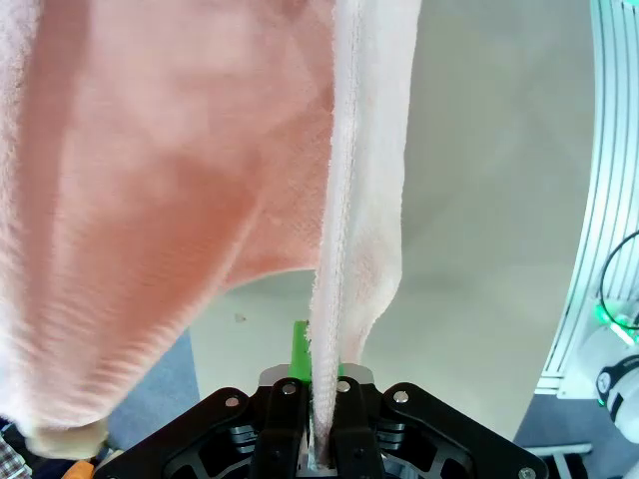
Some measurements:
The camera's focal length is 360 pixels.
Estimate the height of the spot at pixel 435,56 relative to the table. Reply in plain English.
It's 0.0 inches up.
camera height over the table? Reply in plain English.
It's 18.4 inches up.
